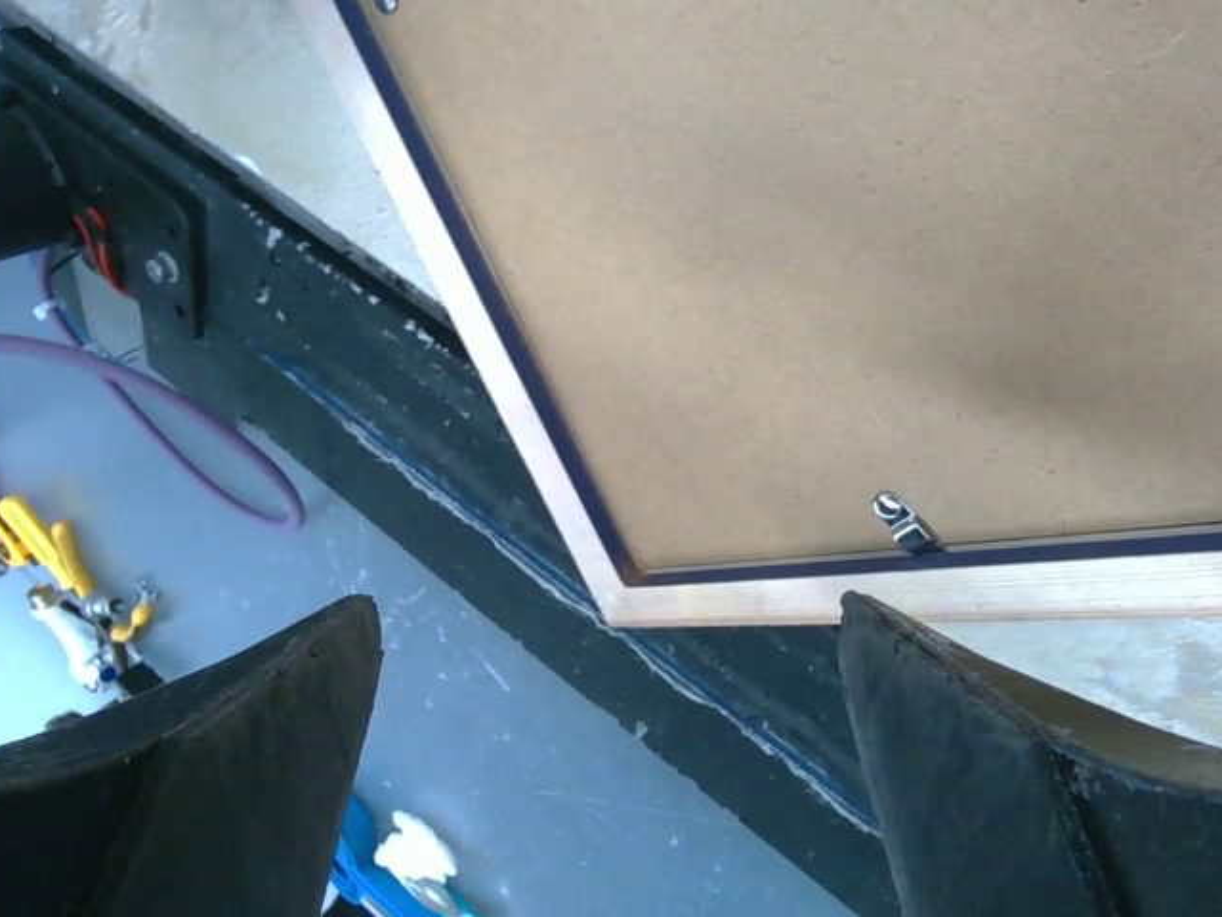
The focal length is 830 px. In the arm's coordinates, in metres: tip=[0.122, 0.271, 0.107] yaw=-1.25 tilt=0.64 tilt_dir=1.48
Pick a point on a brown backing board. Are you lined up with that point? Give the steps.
Brown backing board: at (969, 256)
Spot straight below the gripper: (810, 413)
Offset right in the picture ≈ 0.029 m
Offset up in the picture ≈ 0.046 m
Picture right, in the arm's axes = (cos(yaw), sin(yaw)) = (cos(-1.25), sin(-1.25)) = (0.315, -0.949)
Picture up, in the arm's axes = (-sin(yaw), cos(yaw)) = (0.949, 0.315)
Move = offset right × picture right + offset up × picture up = 0.029 × (0.315, -0.949) + 0.046 × (0.949, 0.315) = (0.053, -0.013) m
Goal = tip + move = (0.122, 0.271) + (0.053, -0.013) = (0.175, 0.258) m
Length of the move = √(0.053² + (-0.013)²) = 0.055 m
Lined up (within 0.02 m)? 0.055 ≥ 0.02, so no
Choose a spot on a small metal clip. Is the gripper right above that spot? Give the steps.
Small metal clip: at (913, 539)
Spot straight below the gripper: (810, 413)
Offset right in the picture ≈ 0.031 m
Offset up in the picture ≈ -0.027 m
Picture right, in the arm's axes = (cos(yaw), sin(yaw)) = (cos(-1.25), sin(-1.25)) = (0.315, -0.949)
Picture up, in the arm's axes = (-sin(yaw), cos(yaw)) = (0.949, 0.315)
Move = offset right × picture right + offset up × picture up = 0.031 × (0.315, -0.949) + (-0.027) × (0.949, 0.315) = (-0.016, -0.038) m
Goal = tip + move = (0.122, 0.271) + (-0.016, -0.038) = (0.106, 0.233) m
Length of the move = √((-0.016)² + (-0.038)²) = 0.041 m
Lined up (within 0.02 m)? 0.041 ≥ 0.02, so no
